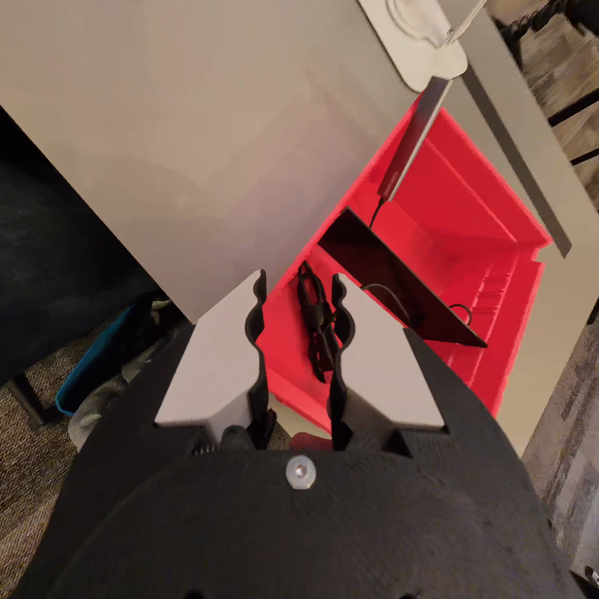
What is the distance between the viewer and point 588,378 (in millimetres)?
1696

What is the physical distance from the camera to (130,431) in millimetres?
60

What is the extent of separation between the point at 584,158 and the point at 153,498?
6.045 feet

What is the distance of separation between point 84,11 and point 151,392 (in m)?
0.37

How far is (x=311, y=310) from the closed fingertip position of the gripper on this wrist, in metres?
0.10

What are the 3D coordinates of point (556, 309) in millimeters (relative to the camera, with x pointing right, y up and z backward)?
(451, -18, -441)

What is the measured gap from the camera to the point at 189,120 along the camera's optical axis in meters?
0.25

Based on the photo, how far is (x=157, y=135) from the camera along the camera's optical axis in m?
0.24

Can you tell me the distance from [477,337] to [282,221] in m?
0.23

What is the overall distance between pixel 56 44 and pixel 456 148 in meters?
0.38

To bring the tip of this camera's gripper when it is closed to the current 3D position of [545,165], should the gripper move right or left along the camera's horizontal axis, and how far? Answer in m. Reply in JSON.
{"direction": "right", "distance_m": 0.475}

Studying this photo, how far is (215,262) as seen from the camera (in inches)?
9.66

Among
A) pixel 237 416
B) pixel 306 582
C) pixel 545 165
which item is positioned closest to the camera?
pixel 306 582

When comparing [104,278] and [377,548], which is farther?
[104,278]

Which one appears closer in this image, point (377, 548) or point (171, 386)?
point (377, 548)

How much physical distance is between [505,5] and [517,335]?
3051 mm

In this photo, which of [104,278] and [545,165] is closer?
[104,278]

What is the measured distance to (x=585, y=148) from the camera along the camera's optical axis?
6.773 ft

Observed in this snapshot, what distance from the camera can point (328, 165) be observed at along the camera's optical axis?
0.31m

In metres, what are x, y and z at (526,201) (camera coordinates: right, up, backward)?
(0.406, 0.176, -0.449)

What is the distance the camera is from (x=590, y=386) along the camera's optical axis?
1.69m

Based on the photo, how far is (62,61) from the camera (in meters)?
0.22

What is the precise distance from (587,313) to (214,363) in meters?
0.70

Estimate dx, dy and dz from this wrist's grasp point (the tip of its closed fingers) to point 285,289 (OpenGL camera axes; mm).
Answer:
(-15, -4, -112)

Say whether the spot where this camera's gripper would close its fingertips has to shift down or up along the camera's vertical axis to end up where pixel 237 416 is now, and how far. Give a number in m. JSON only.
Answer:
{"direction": "down", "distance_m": 0.047}

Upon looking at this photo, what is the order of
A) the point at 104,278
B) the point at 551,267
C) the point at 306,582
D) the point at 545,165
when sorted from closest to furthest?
the point at 306,582 → the point at 104,278 → the point at 551,267 → the point at 545,165

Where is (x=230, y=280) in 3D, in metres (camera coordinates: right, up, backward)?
(-0.068, 0.019, -0.249)
